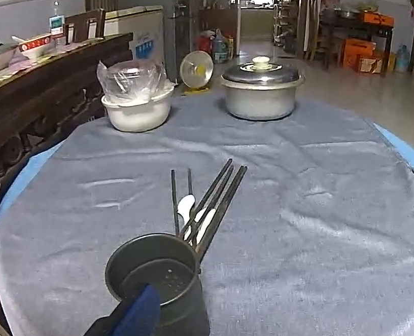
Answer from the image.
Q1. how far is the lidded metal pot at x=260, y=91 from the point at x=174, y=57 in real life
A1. 2.6 m

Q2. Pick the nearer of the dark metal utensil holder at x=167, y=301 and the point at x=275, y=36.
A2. The dark metal utensil holder at x=167, y=301

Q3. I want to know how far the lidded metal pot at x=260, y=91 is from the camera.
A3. 0.7 m

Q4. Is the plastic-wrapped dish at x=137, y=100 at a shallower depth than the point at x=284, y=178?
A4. No

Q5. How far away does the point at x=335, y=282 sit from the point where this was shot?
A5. 0.3 m

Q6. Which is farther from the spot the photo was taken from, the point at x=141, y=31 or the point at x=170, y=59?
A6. The point at x=170, y=59

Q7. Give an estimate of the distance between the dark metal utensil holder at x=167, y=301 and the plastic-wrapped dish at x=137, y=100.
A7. 0.5 m

